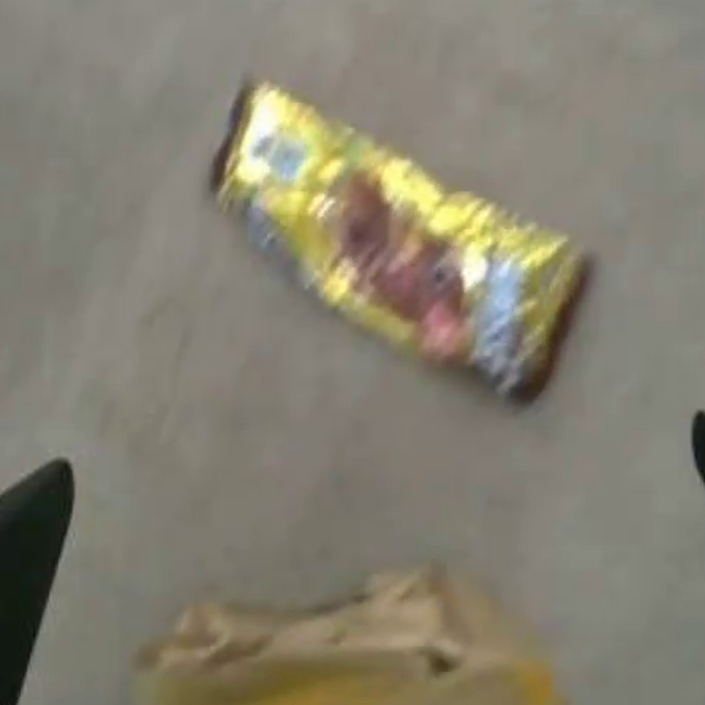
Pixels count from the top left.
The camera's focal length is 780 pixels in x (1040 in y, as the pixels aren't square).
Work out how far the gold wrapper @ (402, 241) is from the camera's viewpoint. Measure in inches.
The estimated depth of the gold wrapper @ (402, 241) from the camera is 16.6 in.
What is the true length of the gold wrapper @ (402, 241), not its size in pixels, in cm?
Taking its longest dimension, the gold wrapper @ (402, 241) measures about 20.4 cm.
